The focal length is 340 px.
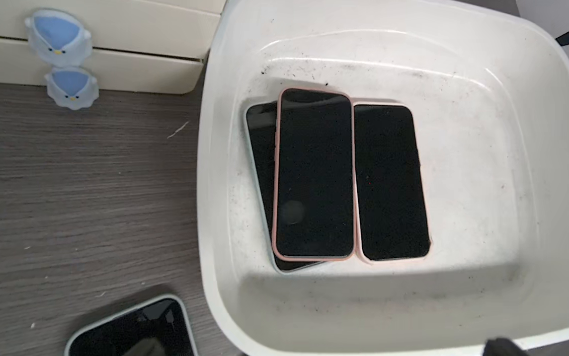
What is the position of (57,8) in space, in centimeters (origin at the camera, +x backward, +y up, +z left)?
(-19.5, 8.7, 12.3)

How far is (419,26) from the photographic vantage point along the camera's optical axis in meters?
0.329

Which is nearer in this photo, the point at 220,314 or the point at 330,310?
the point at 220,314

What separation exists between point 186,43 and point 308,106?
0.424ft

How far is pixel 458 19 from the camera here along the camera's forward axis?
1.059ft

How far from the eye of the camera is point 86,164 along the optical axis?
268 mm

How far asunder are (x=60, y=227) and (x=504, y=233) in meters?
0.398

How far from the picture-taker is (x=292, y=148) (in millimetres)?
312

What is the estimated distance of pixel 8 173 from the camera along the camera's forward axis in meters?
0.249

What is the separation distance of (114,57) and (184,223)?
126mm

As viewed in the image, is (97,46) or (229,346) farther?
(229,346)

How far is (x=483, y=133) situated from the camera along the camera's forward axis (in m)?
0.363

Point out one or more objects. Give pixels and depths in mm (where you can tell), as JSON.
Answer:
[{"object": "pink-cased phone", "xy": [314, 174], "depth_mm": 311}, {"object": "storage box", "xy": [402, 348]}]

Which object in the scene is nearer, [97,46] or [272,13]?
[97,46]

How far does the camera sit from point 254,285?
0.280 m

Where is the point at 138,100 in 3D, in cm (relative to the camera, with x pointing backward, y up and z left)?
(-29.4, 6.1, 11.9)

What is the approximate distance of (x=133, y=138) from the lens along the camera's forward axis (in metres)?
0.285

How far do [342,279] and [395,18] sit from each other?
0.784ft
